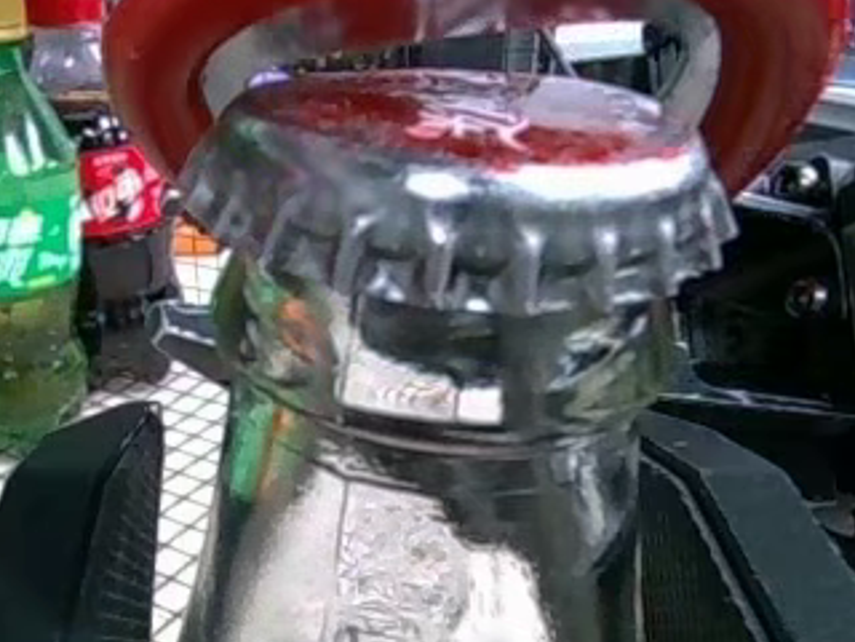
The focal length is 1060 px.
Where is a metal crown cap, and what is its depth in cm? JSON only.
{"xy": [423, 188], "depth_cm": 6.4}
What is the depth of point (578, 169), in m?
0.065
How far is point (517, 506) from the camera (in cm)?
7.4
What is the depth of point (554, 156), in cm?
6.7
